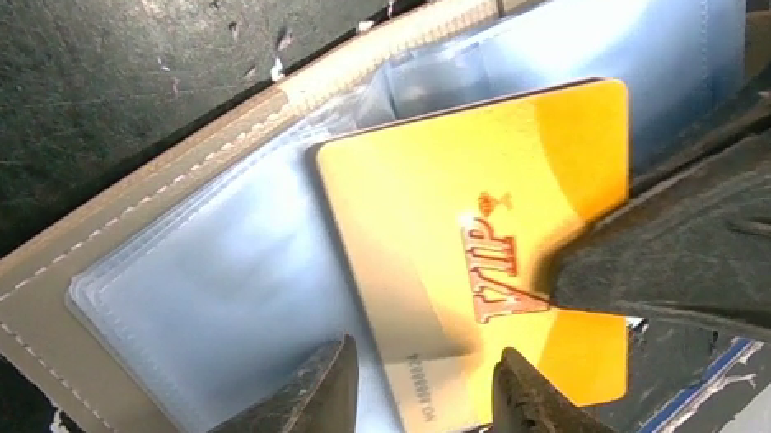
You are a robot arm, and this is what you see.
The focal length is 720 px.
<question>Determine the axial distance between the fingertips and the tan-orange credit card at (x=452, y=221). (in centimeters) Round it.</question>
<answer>1</answer>
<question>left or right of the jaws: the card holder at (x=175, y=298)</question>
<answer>left</answer>
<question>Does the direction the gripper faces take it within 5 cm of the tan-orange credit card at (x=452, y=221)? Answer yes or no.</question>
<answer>Yes</answer>
